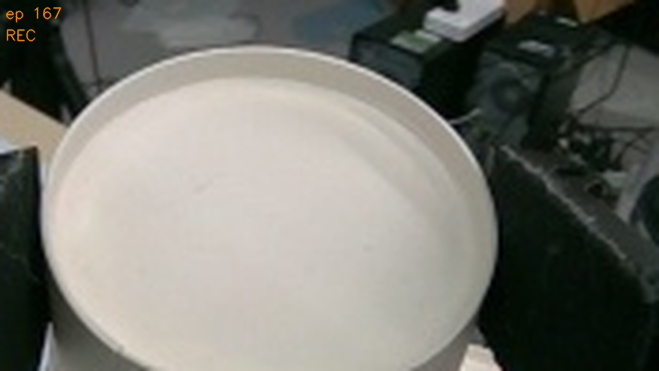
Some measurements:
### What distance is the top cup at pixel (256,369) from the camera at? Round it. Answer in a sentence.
The image puts the top cup at pixel (256,369) at a depth of 8cm.

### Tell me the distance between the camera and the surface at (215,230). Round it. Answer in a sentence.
The z-distance from the camera to the surface at (215,230) is 10cm.

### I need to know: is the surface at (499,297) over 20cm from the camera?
No.

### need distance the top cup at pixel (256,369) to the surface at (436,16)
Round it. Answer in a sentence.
The direct distance between the top cup at pixel (256,369) and the surface at (436,16) works out to 173cm.

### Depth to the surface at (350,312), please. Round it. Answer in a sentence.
From the lens, the surface at (350,312) is about 9cm away.

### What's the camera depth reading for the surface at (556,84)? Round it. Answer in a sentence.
From where the picture was taken, the surface at (556,84) is about 183cm away.

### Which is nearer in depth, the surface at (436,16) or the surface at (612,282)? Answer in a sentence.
Comparing the surface at (436,16) with the surface at (612,282), the nearer to the camera is the surface at (612,282).

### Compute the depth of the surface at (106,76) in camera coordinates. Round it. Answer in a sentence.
The surface at (106,76) lies at roughly 217cm from the camera.

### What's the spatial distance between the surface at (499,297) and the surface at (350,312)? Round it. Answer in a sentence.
The vector from the surface at (499,297) to the surface at (350,312) has a length of 2cm.

